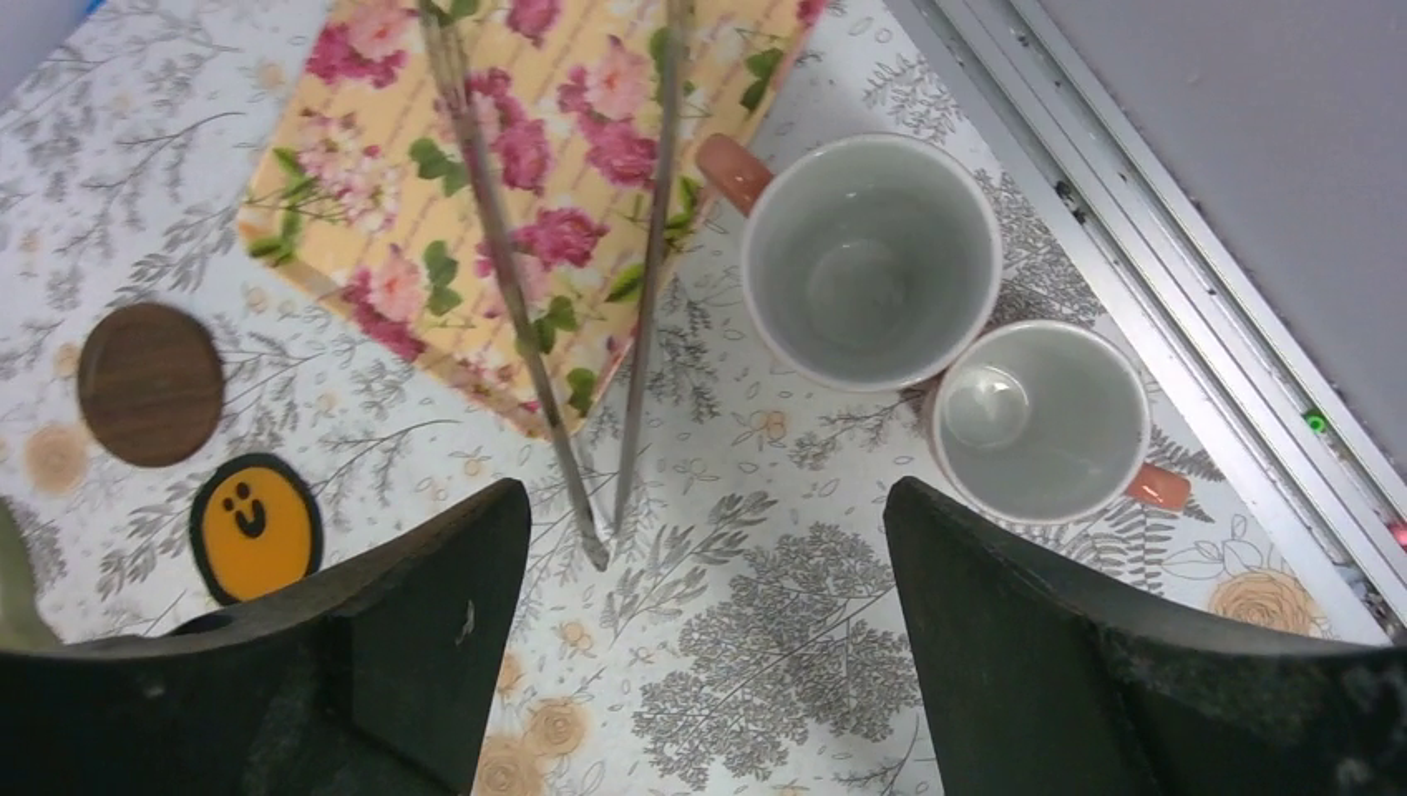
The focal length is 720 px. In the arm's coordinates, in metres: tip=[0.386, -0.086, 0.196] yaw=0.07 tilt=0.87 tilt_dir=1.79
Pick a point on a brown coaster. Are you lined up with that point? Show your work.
Brown coaster: at (148, 364)
Going straight down, the gripper lands at: (782, 436)
Error right in the picture ≈ -0.342 m
Error up in the picture ≈ 0.039 m
Picture right, in the arm's axes = (cos(yaw), sin(yaw)) = (cos(0.07), sin(0.07)) = (0.998, 0.070)
Picture up, in the arm's axes = (-sin(yaw), cos(yaw)) = (-0.070, 0.998)
Move = error right × picture right + error up × picture up = -0.342 × (0.998, 0.070) + 0.039 × (-0.070, 0.998) = (-0.344, 0.015) m
New position = tip + move = (0.386, -0.086) + (-0.344, 0.015) = (0.042, -0.071) m
Distance to move = √((-0.344)² + 0.015²) = 0.344 m
Lined up (within 0.02 m)? 0.344 ≥ 0.02, so no
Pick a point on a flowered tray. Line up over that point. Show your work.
Flowered tray: at (359, 223)
Going straight down, the gripper lands at: (782, 436)
Error right in the picture ≈ -0.213 m
Error up in the picture ≈ 0.108 m
Picture right, in the arm's axes = (cos(yaw), sin(yaw)) = (cos(0.07), sin(0.07)) = (0.998, 0.070)
Picture up, in the arm's axes = (-sin(yaw), cos(yaw)) = (-0.070, 0.998)
Move = error right × picture right + error up × picture up = -0.213 × (0.998, 0.070) + 0.108 × (-0.070, 0.998) = (-0.220, 0.093) m
New position = tip + move = (0.386, -0.086) + (-0.220, 0.093) = (0.166, 0.007) m
Distance to move = √((-0.220)² + 0.093²) = 0.239 m
Already lined up (within 0.02 m)? 0.239 ≥ 0.02, so no
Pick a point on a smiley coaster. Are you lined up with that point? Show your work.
Smiley coaster: at (256, 518)
Going straight down, the gripper lands at: (782, 436)
Error right in the picture ≈ -0.283 m
Error up in the picture ≈ -0.045 m
Picture right, in the arm's axes = (cos(yaw), sin(yaw)) = (cos(0.07), sin(0.07)) = (0.998, 0.070)
Picture up, in the arm's axes = (-sin(yaw), cos(yaw)) = (-0.070, 0.998)
Move = error right × picture right + error up × picture up = -0.283 × (0.998, 0.070) + (-0.045) × (-0.070, 0.998) = (-0.279, -0.065) m
New position = tip + move = (0.386, -0.086) + (-0.279, -0.065) = (0.107, -0.151) m
Distance to move = √((-0.279)² + (-0.065)²) = 0.286 m
Lined up (within 0.02 m)? 0.286 ≥ 0.02, so no
